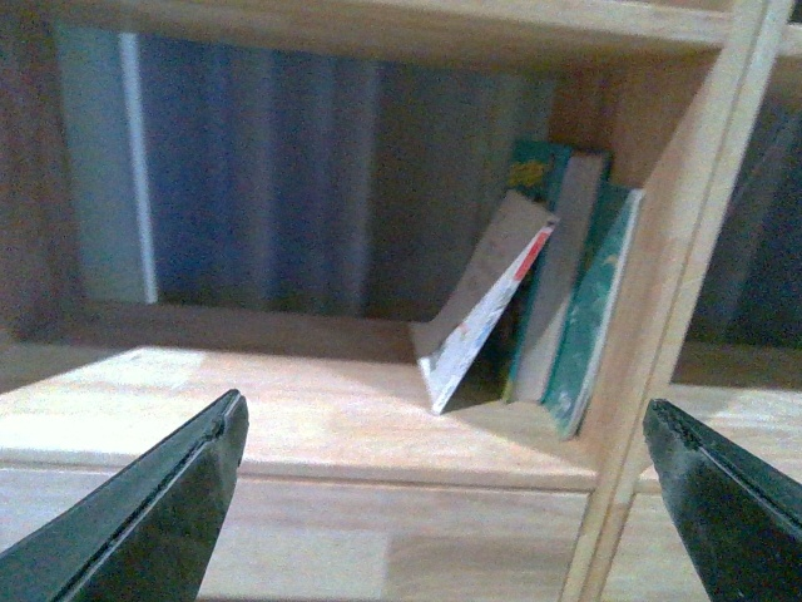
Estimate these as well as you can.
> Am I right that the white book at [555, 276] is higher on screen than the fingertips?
yes
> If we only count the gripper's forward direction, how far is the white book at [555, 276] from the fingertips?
0.330 m
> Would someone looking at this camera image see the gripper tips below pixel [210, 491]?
no
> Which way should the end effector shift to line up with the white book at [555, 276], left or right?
right
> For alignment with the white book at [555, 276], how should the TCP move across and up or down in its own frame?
0.133 m to the right, 0.134 m down
